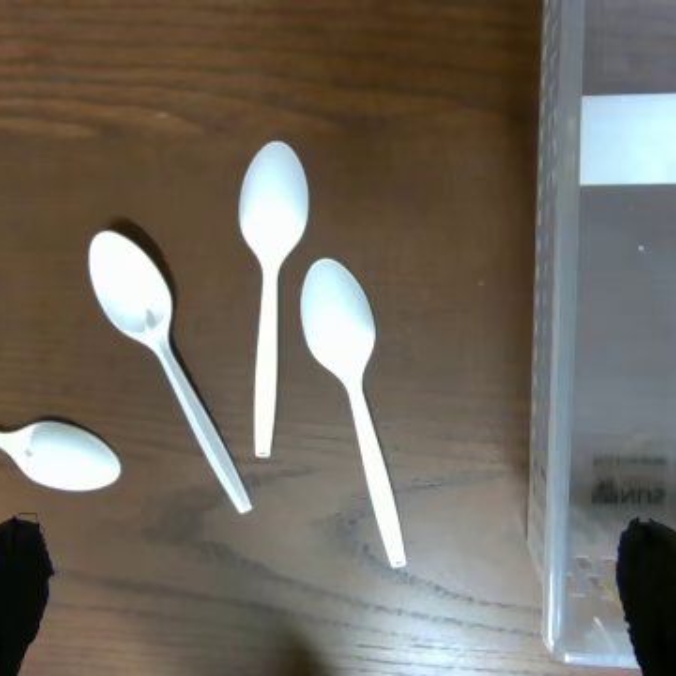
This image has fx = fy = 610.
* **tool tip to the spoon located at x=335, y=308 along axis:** 8.9 inches
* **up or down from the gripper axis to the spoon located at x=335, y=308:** Down
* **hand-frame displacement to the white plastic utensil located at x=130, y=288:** Left by 4.1 inches, down by 1.8 inches, forward by 9.2 inches
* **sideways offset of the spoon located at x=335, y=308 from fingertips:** Right by 0.2 inches
